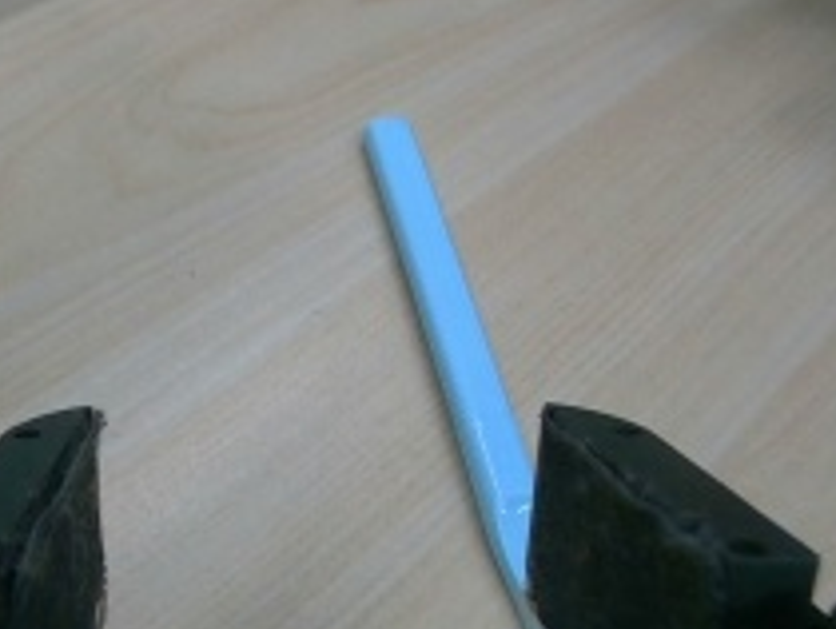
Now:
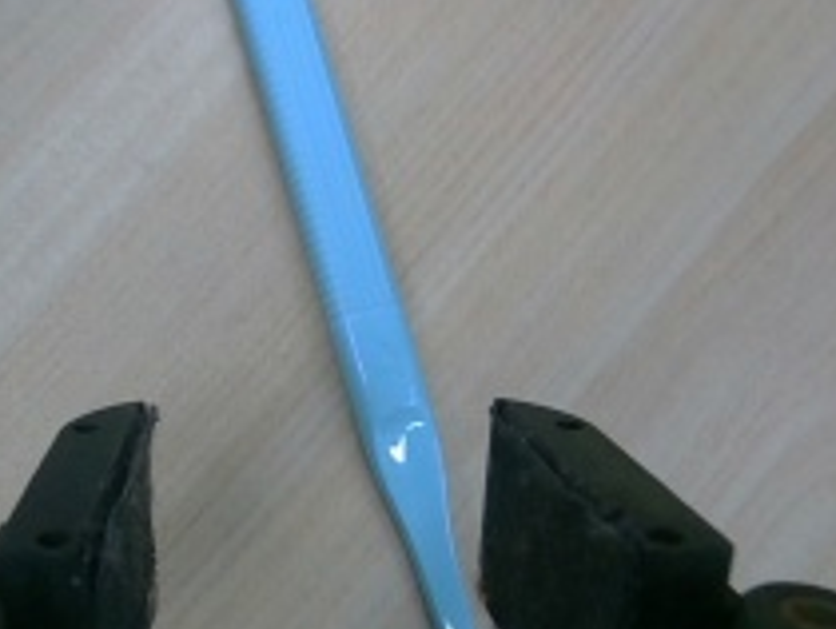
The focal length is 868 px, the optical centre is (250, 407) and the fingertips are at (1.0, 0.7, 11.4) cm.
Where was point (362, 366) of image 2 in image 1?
[489, 460]
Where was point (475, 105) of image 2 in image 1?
[561, 307]
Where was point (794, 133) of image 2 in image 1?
[802, 358]
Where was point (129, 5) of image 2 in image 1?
[311, 211]
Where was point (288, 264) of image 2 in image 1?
[421, 390]
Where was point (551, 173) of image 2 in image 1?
[621, 359]
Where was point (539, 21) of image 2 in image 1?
[603, 263]
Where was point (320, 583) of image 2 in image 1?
out of view
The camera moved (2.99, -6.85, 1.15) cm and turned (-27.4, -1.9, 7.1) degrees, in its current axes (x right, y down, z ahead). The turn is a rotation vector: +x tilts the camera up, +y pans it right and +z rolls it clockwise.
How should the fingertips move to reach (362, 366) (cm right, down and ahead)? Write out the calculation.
Same point in image 1: (489, 460)
Lens distortion: small
Without the rotation = (489, 460) rotated by (27.4, 1.9, -7.1) degrees = (524, -16)
Shift in y = -16 - 366 = -382 px
Pixels from centre = -16 - 407 = -423 px
Depth = (focal length * move down - pixels from centre * move ahead) / shift = (868 * (-6.85) - (-423) * 1.15) / (-382) = (-5945.8 - (-486.45)) / (-382) = -5459.35 / (-382) = 14.3 cm
Right of the camera = (x - centre x) * depth / focal length = (362 - 250) * 14.3 / 868 = 1.8 cm
Down from the camera = (y - centre y) * depth / focal length = (366 - 407) * 14.3 / 868 = -0.7 cm
From the fingertips = (right, down, depth) - fingertips = (1.8, -0.7, 14.3) - (1.0, 0.7, 11.4) = (0.8, -1.4, 2.9) cm
Between the fingers? no
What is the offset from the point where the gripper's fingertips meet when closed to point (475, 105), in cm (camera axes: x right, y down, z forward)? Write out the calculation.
Same point in image 1: (561, 307)
Lens distortion: small
Without the rotation = (561, 307) rotated by (27.4, 1.9, -7.1) degrees = (617, -236)
Shift in y = -236 - 105 = -341 px
Pixels from centre = -236 - 407 = -643 px
Depth = (focal length * move down - pixels from centre * move ahead) / shift = (868 * (-6.85) - (-643) * 1.15) / (-341) = (-5945.8 - (-739.45)) / (-341) = -5206.35 / (-341) = 15.3 cm
Right of the camera = (x - centre x) * depth / focal length = (475 - 250) * 15.3 / 868 = 4.0 cm
Down from the camera = (y - centre y) * depth / focal length = (105 - 407) * 15.3 / 868 = -5.3 cm
From the fingertips = (right, down, depth) - fingertips = (4.0, -5.3, 15.3) - (1.0, 0.7, 11.4) = (3.0, -6.0, 3.9) cm
Between the fingers? no
